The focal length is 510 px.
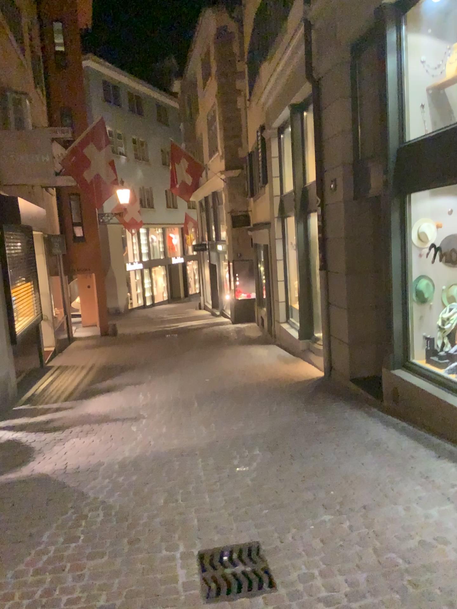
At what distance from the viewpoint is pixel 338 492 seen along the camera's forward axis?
3.58m

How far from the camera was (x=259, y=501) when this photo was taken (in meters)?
3.54

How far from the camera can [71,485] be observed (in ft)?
13.2

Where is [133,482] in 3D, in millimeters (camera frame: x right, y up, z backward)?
(-745, -1465, -4008)

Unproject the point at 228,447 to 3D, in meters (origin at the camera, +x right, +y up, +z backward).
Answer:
(0.01, -1.39, -4.70)

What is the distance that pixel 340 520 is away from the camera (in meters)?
3.17

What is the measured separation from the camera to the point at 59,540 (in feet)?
10.4

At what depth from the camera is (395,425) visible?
4879mm

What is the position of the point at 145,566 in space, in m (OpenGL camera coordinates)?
(-0.46, -1.50, -2.83)

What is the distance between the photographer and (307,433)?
16.0ft

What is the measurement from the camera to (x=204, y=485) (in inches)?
153

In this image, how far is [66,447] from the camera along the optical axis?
195 inches

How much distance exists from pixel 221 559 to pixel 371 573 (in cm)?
82

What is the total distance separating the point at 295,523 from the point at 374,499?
0.61 m
